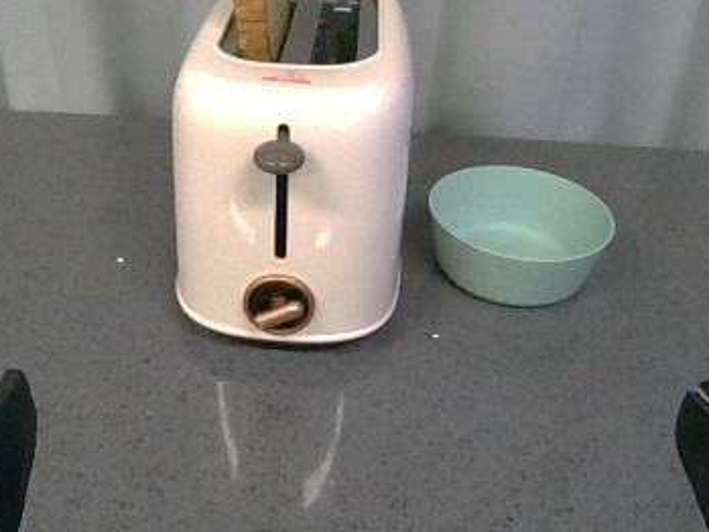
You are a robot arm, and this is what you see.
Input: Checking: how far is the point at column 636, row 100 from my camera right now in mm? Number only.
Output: 734
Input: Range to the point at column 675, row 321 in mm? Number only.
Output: 532
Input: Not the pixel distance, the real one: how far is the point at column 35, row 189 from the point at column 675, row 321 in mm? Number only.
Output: 474
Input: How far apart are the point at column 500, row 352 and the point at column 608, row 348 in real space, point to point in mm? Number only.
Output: 67
